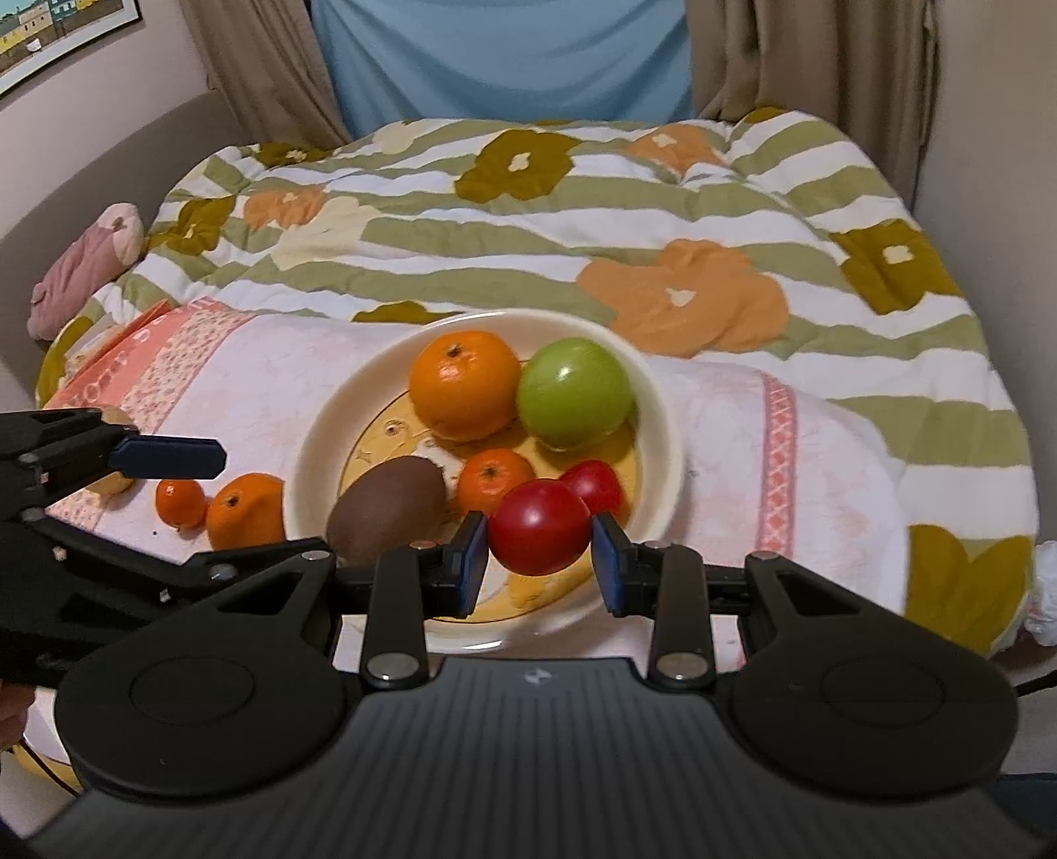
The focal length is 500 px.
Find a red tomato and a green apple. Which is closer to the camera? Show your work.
Red tomato: pixel (541, 526), depth: about 13.3 cm
Green apple: pixel (574, 392), depth: about 22.5 cm
Compare the depths: 13.3 < 22.5
Closer to the camera: red tomato
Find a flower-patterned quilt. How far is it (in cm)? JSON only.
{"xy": [758, 242], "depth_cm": 62.2}
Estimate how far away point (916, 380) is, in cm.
42.0
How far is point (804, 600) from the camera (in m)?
0.077
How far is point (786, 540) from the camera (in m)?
0.208
